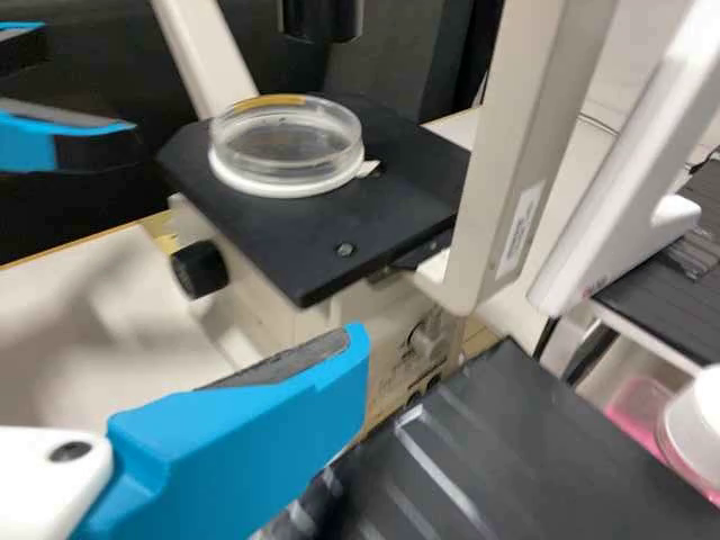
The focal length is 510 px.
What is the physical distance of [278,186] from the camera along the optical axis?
10.99 inches

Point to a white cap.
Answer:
(694, 428)

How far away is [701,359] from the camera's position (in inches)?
10.57

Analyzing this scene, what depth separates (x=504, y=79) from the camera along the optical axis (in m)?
0.193
